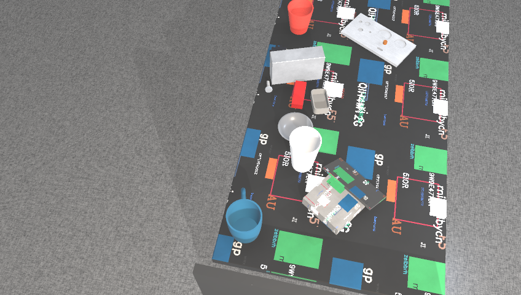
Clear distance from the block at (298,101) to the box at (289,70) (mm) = 8 millimetres
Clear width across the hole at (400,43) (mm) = 34 millimetres
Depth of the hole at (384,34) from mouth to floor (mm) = 4 millimetres
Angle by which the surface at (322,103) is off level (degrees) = 0 deg
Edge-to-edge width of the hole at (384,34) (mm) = 40 millimetres
